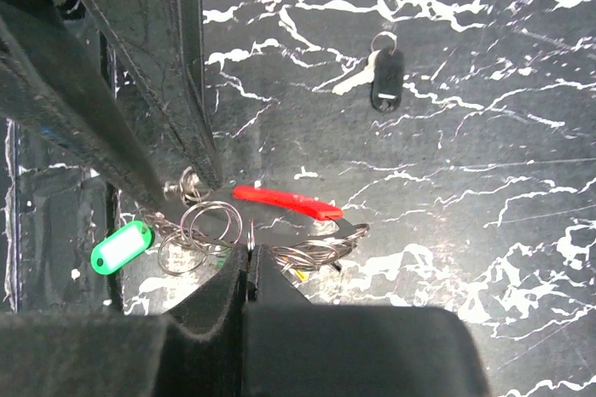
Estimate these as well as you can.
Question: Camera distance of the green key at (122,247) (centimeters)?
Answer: 25.1 centimeters

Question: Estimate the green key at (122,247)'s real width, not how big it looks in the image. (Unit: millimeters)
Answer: 22 millimeters

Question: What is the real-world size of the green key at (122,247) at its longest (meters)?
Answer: 0.049 meters

